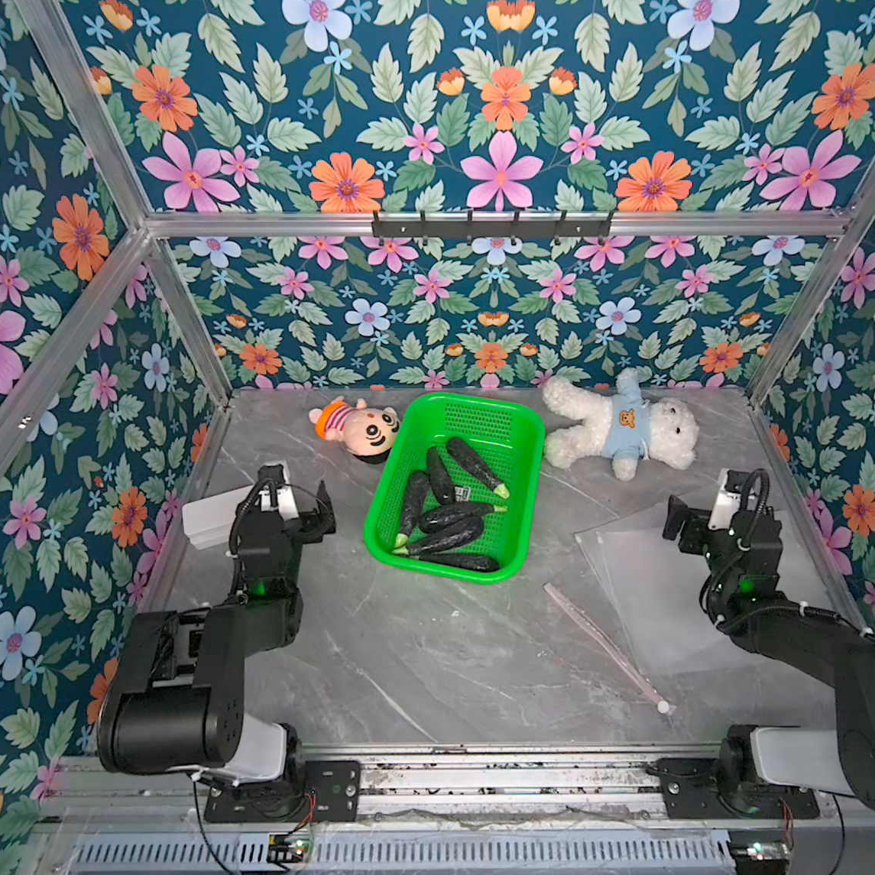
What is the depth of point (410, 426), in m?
1.059
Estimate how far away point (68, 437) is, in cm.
80.8
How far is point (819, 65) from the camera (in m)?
0.779
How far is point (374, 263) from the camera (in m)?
1.024
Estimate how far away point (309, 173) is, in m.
0.895
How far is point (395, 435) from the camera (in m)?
1.050
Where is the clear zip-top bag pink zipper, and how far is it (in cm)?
(622, 658), 86.1 cm
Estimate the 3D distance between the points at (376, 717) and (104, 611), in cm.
46.4
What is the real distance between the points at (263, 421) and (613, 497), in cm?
73.1
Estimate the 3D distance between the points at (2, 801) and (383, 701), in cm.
47.3
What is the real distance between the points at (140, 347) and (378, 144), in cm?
53.9
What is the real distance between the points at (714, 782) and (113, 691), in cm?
72.6
